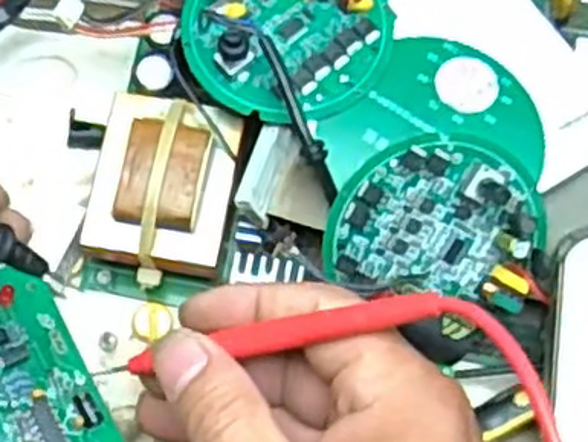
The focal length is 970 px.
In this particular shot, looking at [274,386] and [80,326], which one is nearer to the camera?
[274,386]

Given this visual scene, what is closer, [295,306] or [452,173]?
[295,306]

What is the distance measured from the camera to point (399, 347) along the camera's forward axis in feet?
0.848

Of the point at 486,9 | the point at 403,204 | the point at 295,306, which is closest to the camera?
the point at 295,306

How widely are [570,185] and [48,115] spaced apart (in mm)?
191

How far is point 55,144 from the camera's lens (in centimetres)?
36.4

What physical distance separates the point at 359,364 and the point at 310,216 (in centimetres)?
8.1

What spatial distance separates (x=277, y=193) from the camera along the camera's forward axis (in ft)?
1.073

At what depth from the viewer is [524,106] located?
335 millimetres

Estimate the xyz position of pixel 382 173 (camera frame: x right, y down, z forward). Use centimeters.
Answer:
(2.7, -1.5, 30.8)

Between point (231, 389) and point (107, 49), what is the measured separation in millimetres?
171

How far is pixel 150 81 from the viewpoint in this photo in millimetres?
345

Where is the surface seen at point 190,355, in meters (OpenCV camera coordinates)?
(-0.029, 0.038, 0.272)

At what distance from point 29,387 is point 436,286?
13.6 centimetres

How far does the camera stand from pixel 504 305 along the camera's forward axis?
319 millimetres

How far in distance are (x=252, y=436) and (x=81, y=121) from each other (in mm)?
168

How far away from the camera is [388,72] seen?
1.095 feet

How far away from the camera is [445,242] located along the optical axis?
0.319 m

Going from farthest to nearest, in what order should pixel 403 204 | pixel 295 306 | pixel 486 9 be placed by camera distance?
1. pixel 486 9
2. pixel 403 204
3. pixel 295 306

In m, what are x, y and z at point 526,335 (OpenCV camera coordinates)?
(0.077, 0.038, 0.331)

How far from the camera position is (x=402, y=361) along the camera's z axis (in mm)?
255

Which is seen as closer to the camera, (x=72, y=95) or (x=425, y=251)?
(x=425, y=251)

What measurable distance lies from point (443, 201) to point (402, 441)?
0.097 m
